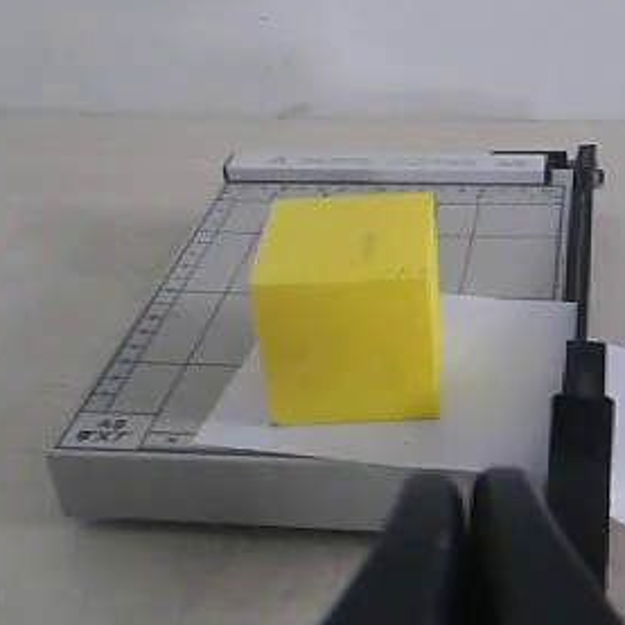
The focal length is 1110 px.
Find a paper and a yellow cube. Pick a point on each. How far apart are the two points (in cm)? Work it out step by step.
Paper: pixel (504, 362), depth ≈ 42.0 cm
Yellow cube: pixel (344, 276), depth ≈ 36.6 cm
Offset in the image plane ≈ 6.4 cm
Depth offset = 42.0 − 36.6 = 5.4 cm
Straight-line distance = √(offset in the image plane² + depth offset²) = √(6.4² + 5.4²) = 8.4 cm
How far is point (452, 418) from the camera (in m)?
0.39
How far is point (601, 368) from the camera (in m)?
0.37
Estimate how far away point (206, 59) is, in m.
0.70
